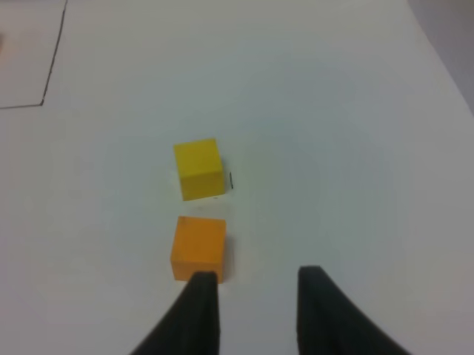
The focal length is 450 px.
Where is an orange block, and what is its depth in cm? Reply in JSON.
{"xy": [198, 248], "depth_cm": 36.1}
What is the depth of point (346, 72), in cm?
55.9
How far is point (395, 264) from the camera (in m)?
0.40
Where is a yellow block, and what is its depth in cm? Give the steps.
Position in the image: (198, 168)
Edge pixels: (195, 141), (205, 198)
Span in the image = √((205 − 195)² + (198 − 141)²) = 58 px
Physical span ≈ 5.5 cm
Depth = focal length × physical span ÷ span in the image = 450 × 5.5 ÷ 58 = 42.7 cm
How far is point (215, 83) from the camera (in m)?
0.54
